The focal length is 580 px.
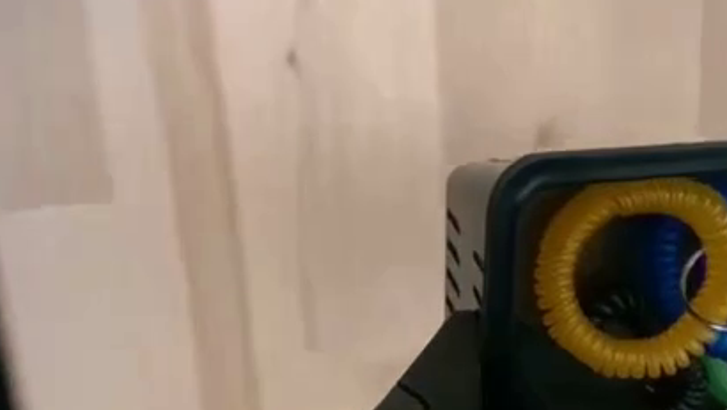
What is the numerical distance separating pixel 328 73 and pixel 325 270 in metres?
0.087

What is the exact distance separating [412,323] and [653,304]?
0.515ft

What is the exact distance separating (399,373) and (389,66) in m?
0.144

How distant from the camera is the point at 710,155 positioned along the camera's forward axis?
0.092 m

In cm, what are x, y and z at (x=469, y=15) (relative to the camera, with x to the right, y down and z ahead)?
(4.8, -8.6, 26.3)

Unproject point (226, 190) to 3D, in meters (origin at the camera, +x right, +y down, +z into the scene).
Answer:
(-0.057, -0.006, 0.256)

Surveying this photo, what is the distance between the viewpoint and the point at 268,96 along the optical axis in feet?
0.835

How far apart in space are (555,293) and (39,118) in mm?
215

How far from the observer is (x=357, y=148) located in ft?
0.860

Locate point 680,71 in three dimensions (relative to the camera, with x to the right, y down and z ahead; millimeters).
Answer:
(163, -69, 283)

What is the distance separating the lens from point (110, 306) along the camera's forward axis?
0.256 metres

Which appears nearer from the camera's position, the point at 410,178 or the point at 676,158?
the point at 676,158

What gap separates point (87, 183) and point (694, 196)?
8.84 inches

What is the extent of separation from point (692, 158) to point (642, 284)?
0.050 metres

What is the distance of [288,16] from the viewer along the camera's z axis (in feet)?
0.828

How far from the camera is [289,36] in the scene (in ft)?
0.831

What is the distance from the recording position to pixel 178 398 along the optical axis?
26.3 centimetres

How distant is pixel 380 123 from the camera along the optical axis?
262 millimetres

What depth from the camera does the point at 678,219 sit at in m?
0.122

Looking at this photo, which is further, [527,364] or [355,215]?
[355,215]

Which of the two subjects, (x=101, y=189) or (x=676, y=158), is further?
(x=101, y=189)
